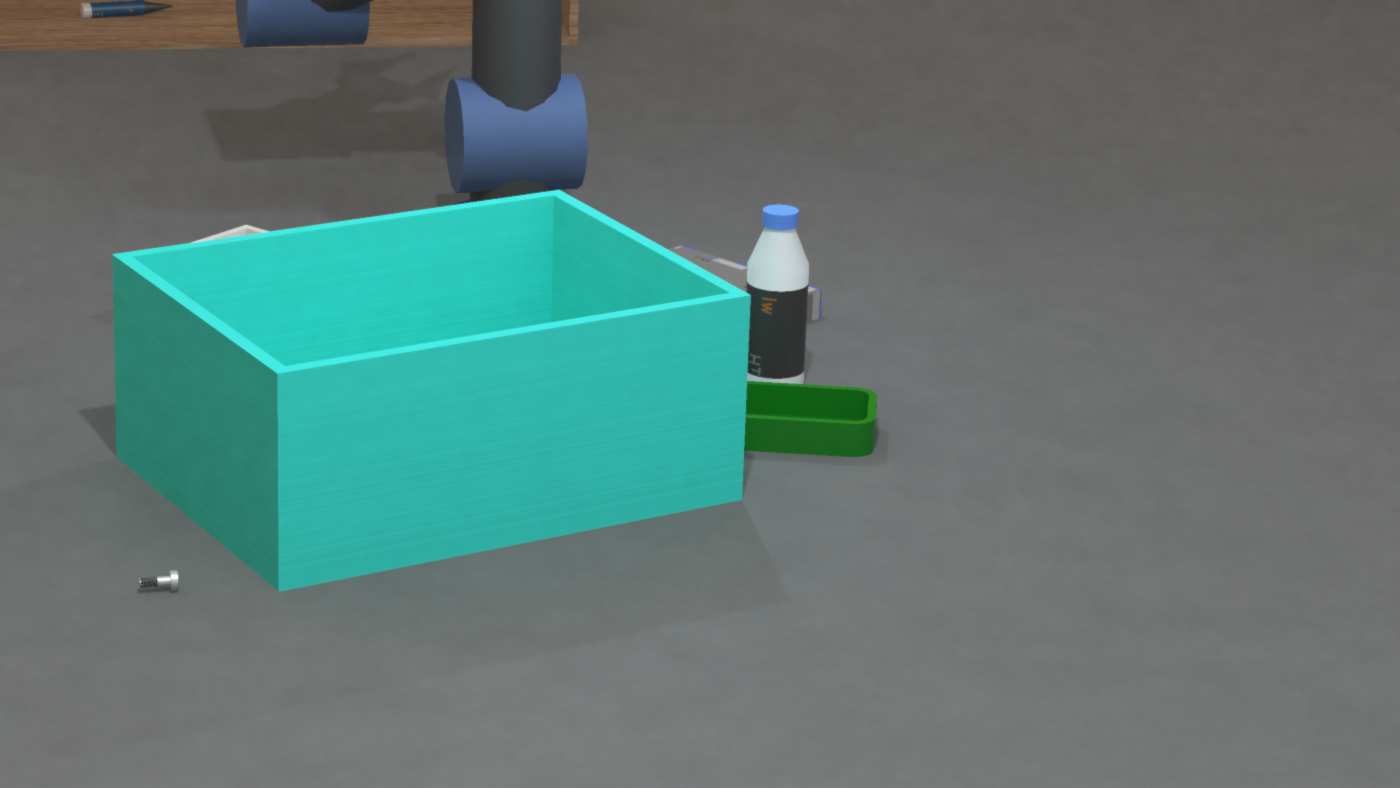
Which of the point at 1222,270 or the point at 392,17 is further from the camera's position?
the point at 392,17

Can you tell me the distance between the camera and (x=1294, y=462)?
2.98 meters

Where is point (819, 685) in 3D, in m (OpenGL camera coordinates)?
(0.083, -0.204, -2.545)

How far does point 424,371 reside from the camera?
2670 millimetres

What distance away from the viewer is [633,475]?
110.26 inches

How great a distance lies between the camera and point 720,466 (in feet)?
9.32

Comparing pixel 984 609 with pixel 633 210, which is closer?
pixel 984 609

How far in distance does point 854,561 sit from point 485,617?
0.984 feet

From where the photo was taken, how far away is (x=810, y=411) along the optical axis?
3.03 meters

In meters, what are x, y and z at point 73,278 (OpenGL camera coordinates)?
(-0.569, 0.105, -3.309)

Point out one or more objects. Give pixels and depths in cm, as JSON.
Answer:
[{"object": "tray", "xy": [810, 419], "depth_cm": 295.5}, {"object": "bottle", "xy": [778, 300], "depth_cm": 305.8}]

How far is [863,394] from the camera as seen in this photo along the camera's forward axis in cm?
302.2

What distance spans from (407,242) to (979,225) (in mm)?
779

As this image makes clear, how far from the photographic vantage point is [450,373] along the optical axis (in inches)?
105.62

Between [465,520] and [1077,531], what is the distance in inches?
18.84

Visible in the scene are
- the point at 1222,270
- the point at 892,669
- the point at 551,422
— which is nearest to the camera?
the point at 892,669

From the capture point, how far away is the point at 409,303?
117.62 inches

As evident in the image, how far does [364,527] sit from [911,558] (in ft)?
1.36
